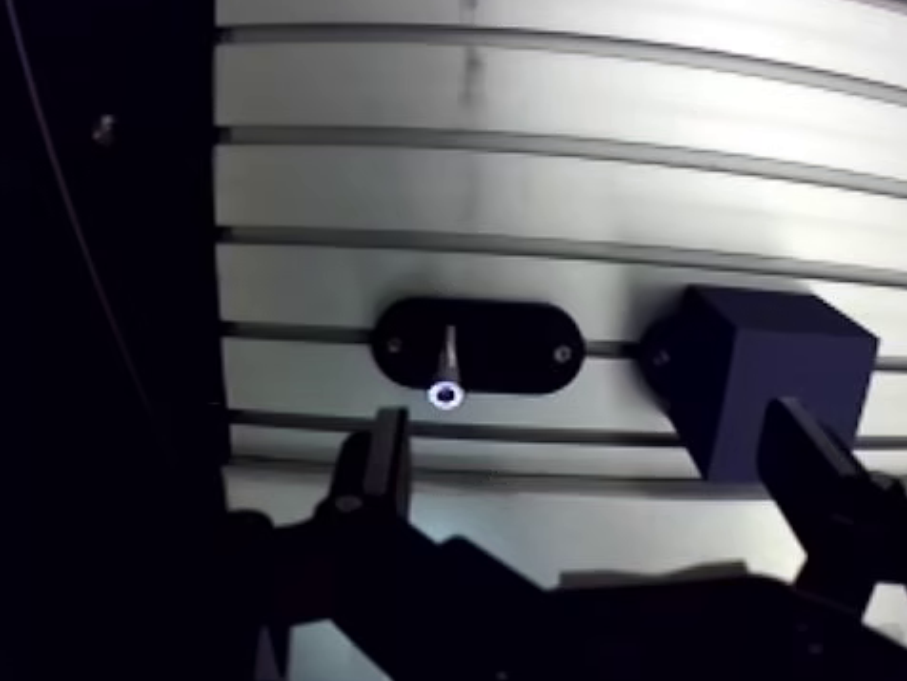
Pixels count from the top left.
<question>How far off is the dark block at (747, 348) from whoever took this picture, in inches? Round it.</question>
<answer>Somewhere near 12 inches.</answer>
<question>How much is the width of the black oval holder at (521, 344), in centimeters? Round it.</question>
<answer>Maybe 4 centimeters.</answer>
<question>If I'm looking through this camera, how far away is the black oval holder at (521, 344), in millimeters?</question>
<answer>About 354 millimeters.</answer>
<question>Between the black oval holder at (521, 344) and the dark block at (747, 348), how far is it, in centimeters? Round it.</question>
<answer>Looks like 11 centimeters.</answer>
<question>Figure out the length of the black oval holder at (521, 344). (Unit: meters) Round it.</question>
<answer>close to 0.10 meters</answer>
